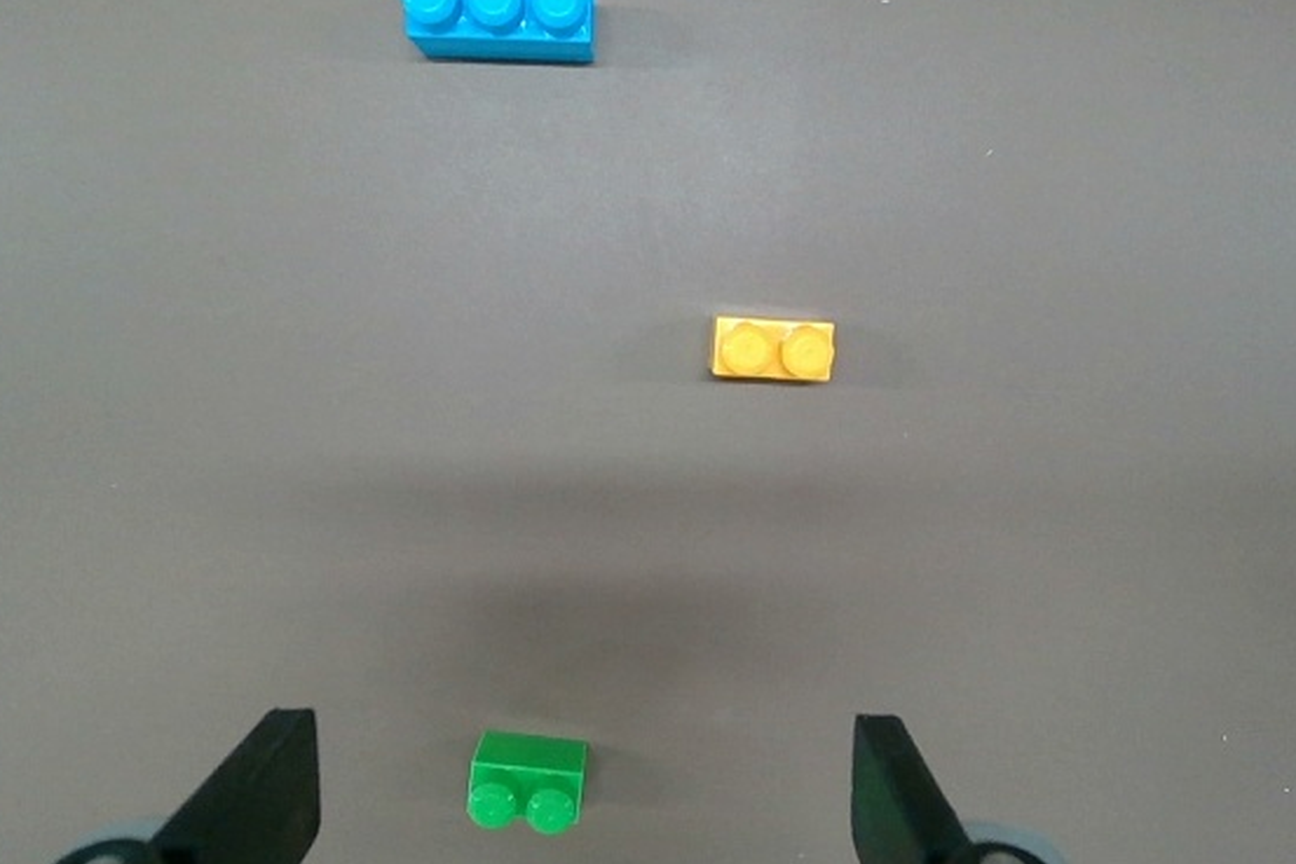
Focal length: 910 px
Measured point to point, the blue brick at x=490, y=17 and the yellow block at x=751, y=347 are 21.1 cm apart.
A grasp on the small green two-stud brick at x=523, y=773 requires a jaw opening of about 6.1 cm.
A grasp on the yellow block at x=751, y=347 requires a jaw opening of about 3.1 cm.
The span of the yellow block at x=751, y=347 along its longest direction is 6.2 cm.
